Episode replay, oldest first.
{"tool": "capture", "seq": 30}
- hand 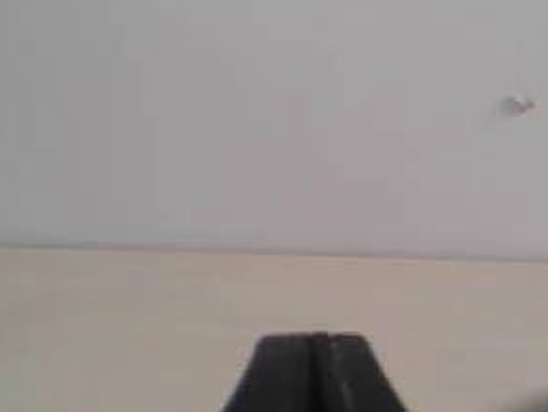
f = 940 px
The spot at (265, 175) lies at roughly 0.69 m from the camera.
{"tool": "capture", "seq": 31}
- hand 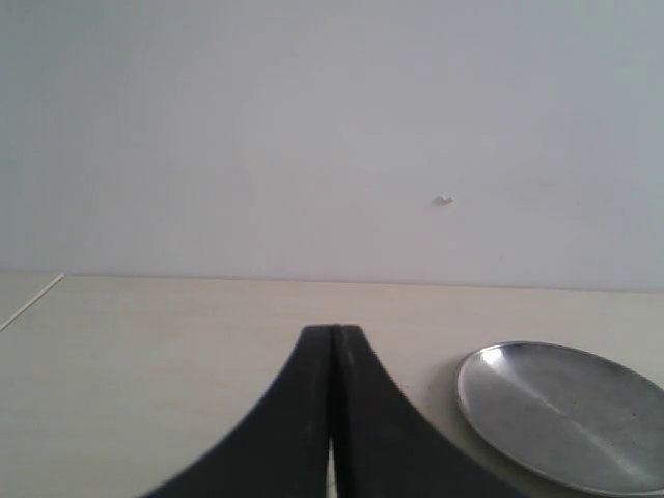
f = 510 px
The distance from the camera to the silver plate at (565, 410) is 0.46 m.
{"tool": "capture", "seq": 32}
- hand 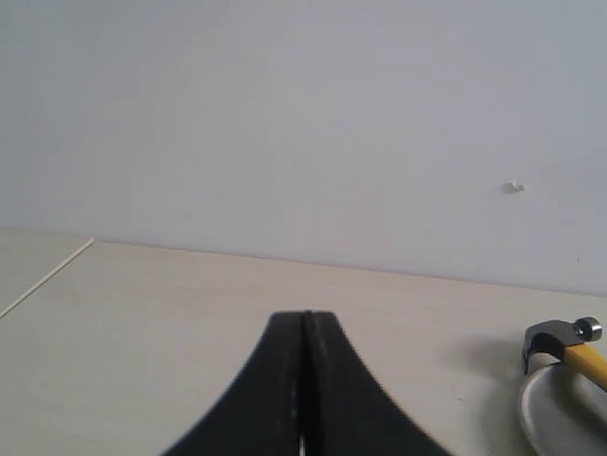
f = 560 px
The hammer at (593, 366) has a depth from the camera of 0.48 m.
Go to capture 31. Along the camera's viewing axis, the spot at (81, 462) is 0.39 m out.
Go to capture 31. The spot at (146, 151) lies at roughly 0.64 m from the camera.
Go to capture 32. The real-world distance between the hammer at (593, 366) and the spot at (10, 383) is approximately 0.48 m.
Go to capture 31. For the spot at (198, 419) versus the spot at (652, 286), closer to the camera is the spot at (198, 419).
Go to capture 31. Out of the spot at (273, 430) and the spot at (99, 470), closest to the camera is the spot at (273, 430).
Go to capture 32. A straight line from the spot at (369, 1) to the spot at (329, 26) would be 0.05 m long.
